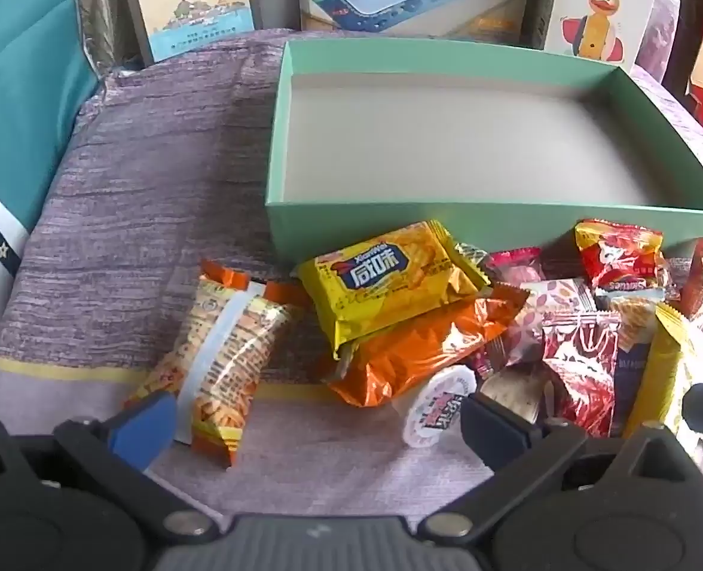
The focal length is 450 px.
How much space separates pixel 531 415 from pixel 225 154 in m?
0.312

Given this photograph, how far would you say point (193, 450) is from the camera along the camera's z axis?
0.218m

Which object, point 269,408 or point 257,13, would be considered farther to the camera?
point 257,13

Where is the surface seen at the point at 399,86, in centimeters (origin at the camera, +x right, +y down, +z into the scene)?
(5.1, -20.3, 42.1)

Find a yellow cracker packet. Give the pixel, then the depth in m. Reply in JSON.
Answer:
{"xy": [396, 280], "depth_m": 0.223}

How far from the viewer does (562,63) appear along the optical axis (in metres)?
0.401

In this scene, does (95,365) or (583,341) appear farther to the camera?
(95,365)

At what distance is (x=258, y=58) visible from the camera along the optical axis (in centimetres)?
46.6

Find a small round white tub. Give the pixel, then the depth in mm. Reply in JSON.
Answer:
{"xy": [438, 409], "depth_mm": 214}

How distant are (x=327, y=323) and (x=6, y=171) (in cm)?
34.9

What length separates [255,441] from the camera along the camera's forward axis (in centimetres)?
22.6

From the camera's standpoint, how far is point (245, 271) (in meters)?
0.292

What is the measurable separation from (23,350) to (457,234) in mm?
311

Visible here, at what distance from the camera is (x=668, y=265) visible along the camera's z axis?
0.923 ft

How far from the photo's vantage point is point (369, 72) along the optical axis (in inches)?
16.32

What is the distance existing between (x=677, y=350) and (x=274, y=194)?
0.886ft

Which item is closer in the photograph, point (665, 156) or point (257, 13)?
point (665, 156)

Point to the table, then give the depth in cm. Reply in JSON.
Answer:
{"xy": [169, 202], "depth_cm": 32.9}

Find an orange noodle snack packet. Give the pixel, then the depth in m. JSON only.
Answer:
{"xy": [217, 358], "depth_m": 0.210}

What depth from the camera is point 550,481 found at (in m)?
0.073

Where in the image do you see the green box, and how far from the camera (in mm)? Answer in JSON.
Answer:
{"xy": [504, 223], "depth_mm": 269}

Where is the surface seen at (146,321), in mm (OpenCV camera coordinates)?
(-133, 23, 266)
